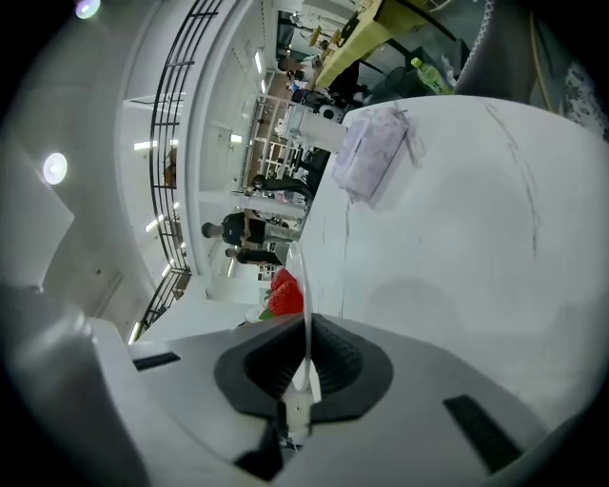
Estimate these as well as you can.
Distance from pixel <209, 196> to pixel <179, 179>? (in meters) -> 0.70m
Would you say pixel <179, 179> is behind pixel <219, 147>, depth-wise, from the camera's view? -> No
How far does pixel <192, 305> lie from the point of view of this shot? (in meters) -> 1.62m
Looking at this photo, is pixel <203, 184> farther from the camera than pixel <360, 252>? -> Yes
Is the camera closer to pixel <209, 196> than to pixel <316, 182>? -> No
